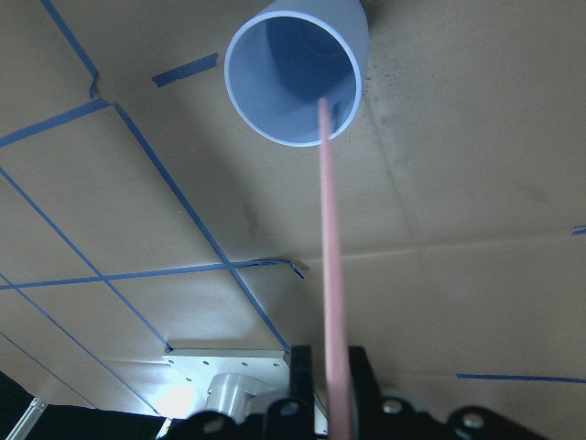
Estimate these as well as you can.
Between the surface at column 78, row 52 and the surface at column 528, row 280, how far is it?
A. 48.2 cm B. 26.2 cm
A
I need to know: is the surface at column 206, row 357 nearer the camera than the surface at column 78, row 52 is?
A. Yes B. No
B
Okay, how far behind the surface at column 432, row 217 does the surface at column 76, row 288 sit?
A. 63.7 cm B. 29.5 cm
B
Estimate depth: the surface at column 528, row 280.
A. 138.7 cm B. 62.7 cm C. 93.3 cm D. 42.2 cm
D
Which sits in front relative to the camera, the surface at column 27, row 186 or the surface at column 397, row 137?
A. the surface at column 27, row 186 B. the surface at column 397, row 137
B
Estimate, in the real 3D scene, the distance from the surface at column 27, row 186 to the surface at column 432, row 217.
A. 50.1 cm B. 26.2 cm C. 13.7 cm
A
